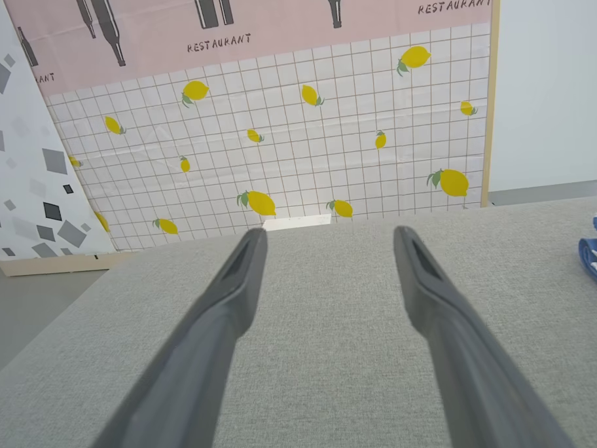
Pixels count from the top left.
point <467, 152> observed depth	86 cm
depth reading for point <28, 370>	32 cm
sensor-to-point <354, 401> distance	22 cm
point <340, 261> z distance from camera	37 cm
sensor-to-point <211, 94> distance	88 cm
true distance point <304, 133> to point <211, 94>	27 cm
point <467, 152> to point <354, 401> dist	84 cm
